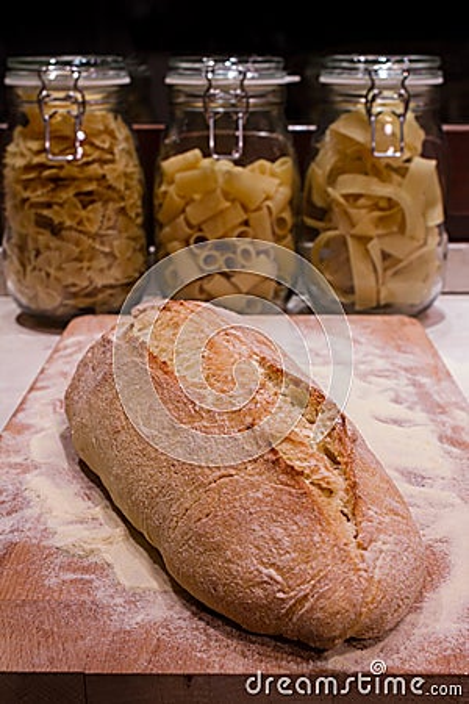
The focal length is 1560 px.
The clamp lid jar at [379, 183] has a width of eleven centimetres.
The metal clamp closure at [219, 108] has a depth from the camera of one hundred twenty-two centimetres.
Edge to edge, the metal clamp closure at [219, 108] spans three centimetres.
